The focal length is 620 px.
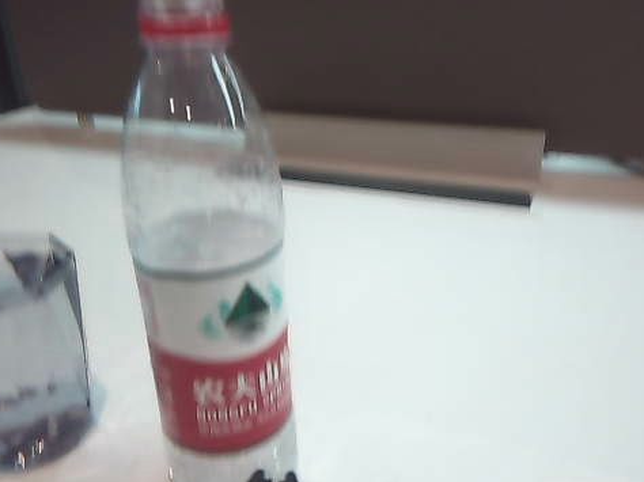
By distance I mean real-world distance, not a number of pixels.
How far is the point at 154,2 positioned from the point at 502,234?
420mm

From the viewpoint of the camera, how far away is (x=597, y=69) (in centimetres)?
66.3

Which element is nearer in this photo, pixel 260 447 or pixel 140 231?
pixel 140 231

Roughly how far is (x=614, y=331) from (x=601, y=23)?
1.248 feet

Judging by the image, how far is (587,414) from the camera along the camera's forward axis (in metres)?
0.336

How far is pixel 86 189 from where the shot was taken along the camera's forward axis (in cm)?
71.0

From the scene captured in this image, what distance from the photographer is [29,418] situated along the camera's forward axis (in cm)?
30.2

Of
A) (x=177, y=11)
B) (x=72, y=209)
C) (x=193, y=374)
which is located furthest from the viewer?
(x=72, y=209)

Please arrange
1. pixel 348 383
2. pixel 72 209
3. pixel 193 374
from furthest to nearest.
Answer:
pixel 72 209 > pixel 348 383 > pixel 193 374

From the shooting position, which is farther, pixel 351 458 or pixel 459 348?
pixel 459 348

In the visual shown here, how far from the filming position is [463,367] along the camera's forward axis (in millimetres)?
380

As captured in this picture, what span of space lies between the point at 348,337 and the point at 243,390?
0.163m

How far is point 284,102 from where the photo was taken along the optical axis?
0.808 metres

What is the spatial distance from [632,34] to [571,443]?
489mm

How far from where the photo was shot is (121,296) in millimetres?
474

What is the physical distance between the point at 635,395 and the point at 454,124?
45.1 cm

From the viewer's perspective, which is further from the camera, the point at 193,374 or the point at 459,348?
the point at 459,348

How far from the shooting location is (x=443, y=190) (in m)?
0.674

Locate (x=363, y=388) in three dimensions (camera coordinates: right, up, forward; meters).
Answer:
(0.025, -0.088, 0.362)

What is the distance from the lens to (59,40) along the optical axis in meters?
0.897

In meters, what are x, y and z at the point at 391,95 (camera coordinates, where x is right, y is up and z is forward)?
(0.085, 0.177, 0.754)

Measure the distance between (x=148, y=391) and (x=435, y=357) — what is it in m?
0.177

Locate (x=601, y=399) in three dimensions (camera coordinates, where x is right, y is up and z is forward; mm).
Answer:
(158, -90, 347)
